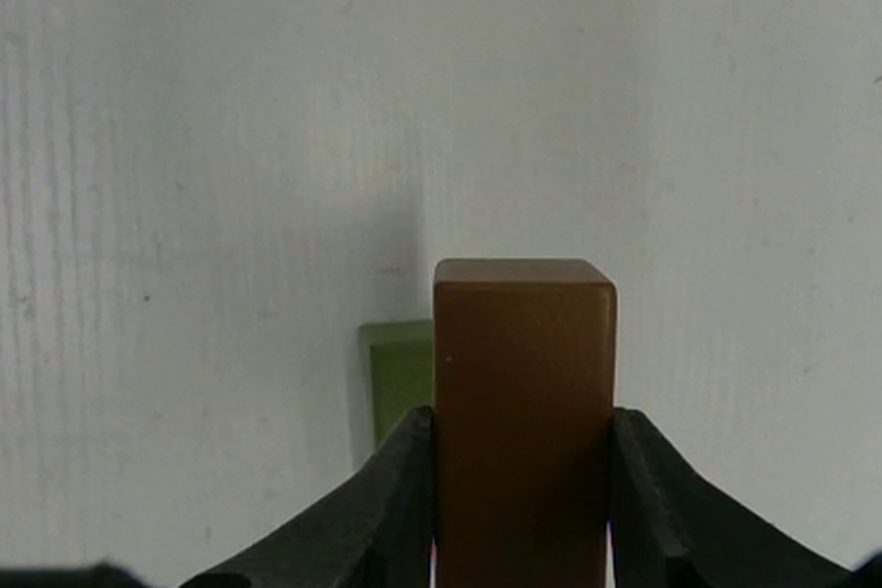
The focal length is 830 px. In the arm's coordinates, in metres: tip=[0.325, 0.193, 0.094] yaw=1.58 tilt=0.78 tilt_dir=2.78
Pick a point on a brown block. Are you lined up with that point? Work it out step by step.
Brown block: pixel (521, 423)
Where the gripper would land if lowered vertically: (529, 408)
Error right in the picture ~ -0.005 m
Error up in the picture ~ 0.000 m
Picture right, in the arm's axes = (cos(yaw), sin(yaw)) = (cos(1.58), sin(1.58)) = (-0.009, 1.000)
Picture up, in the arm's axes = (-sin(yaw), cos(yaw)) = (-1.000, -0.009)
Move = error right * picture right + error up * picture up = -0.005 * (-0.009, 1.000) + 0.000 * (-1.000, -0.009) = (0.000, -0.005) m
New position = tip + move = (0.325, 0.193) + (0.000, -0.005) = (0.325, 0.188) m
Distance to move = sqrt(0.000**2 + (-0.005)**2) = 0.005 m
Lined up (within 0.02 m)? 0.005 < 0.02, so yes
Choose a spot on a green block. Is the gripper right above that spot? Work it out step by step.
Green block: pixel (393, 381)
Where the gripper would land if lowered vertically: (529, 408)
Error right in the picture ~ -0.008 m
Error up in the picture ~ -0.018 m, ignoring height (the point only appears above the landing spot because of the viewpoint)
Picture right, in the arm's axes = (cos(yaw), sin(yaw)) = (cos(1.58), sin(1.58)) = (-0.009, 1.000)
Picture up, in the arm's axes = (-sin(yaw), cos(yaw)) = (-1.000, -0.009)
Move = error right * picture right + error up * picture up = -0.008 * (-0.009, 1.000) + (-0.018) * (-1.000, -0.009) = (0.018, -0.008) m
New position = tip + move = (0.325, 0.193) + (0.018, -0.008) = (0.343, 0.185) m
Distance to move = sqrt(0.018**2 + (-0.008)**2) = 0.01970 m
Lined up (within 0.02 m)? 0.01970 < 0.02, so yes
